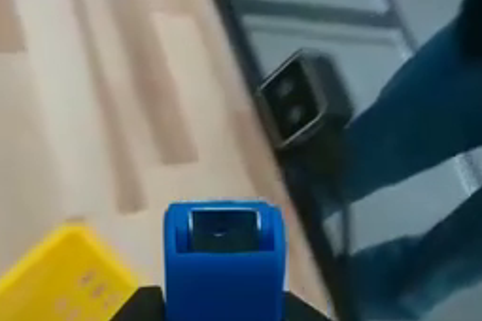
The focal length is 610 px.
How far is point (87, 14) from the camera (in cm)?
37.2
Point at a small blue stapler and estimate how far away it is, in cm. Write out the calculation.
Pixel: (222, 303)
Opposite edges: (165, 306), (284, 306)
Apparent size = 284 - 165 = 119 px
Real size ≈ 1.8 cm
Depth = focal length · real size / apparent size = 610 · 1.8 / 119 = 9.2 cm
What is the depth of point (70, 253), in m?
0.246
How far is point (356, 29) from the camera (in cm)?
201.8
